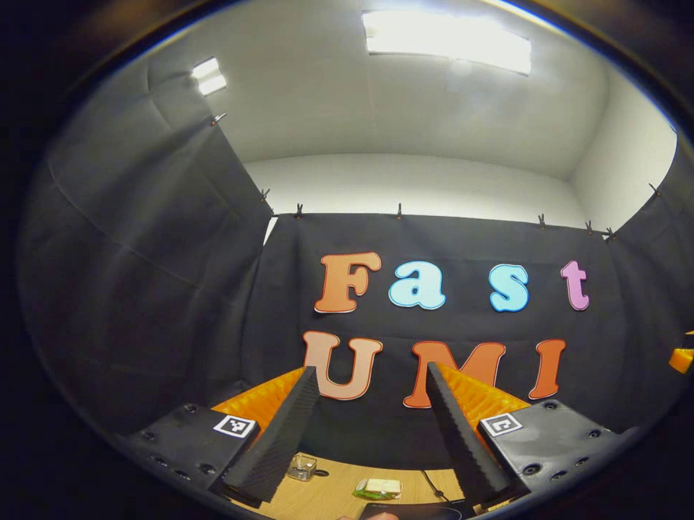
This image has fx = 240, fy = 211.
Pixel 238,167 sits 43.5 inches from the camera.
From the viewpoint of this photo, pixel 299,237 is 51.6 inches away.
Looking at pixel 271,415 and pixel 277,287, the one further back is pixel 277,287.
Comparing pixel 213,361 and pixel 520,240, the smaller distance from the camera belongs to pixel 213,361.
